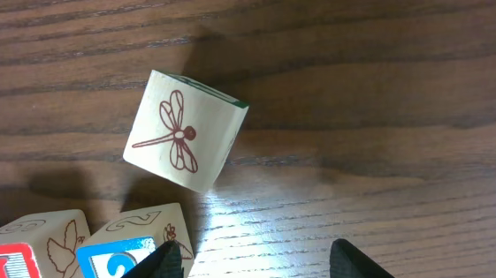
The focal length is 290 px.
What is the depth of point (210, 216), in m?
0.125
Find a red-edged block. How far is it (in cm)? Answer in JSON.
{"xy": [2, 260], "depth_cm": 10.1}
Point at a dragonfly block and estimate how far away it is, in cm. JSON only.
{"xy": [129, 237], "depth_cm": 9.8}
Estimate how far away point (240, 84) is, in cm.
11.2
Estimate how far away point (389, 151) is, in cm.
11.4
